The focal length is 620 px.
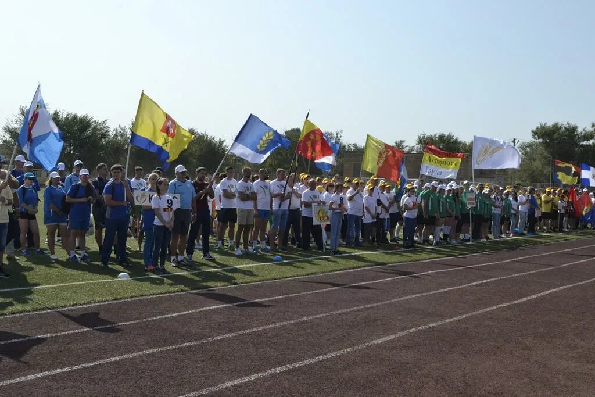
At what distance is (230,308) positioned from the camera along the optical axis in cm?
938

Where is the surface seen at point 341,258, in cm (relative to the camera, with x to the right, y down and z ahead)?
(113, 155, 1606)

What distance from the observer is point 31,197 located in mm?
13789

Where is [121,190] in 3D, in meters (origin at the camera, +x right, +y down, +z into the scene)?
(-3.58, -0.17, 12.61)

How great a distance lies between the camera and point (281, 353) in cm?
710

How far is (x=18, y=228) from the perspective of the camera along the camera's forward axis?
13852 mm

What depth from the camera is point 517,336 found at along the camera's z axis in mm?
8227

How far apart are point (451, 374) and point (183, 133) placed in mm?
9033

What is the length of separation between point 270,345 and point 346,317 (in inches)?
76.2

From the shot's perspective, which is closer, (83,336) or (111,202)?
(83,336)

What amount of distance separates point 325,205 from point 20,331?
10805mm

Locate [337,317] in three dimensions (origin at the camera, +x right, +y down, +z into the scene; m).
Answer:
(0.58, 1.73, 9.02)

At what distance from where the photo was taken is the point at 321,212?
17344 mm

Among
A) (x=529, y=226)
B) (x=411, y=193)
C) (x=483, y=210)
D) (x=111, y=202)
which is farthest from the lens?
(x=529, y=226)

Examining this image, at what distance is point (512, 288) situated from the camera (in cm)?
1228

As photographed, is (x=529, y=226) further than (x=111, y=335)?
Yes

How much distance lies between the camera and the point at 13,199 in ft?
38.4

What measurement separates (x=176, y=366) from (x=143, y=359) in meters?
0.45

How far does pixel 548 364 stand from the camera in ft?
22.9

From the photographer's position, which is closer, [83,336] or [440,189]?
[83,336]

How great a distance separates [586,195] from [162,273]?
88.4 ft

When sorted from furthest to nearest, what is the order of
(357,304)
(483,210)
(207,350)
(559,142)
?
(559,142) > (483,210) > (357,304) > (207,350)

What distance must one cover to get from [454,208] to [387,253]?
5.06 meters
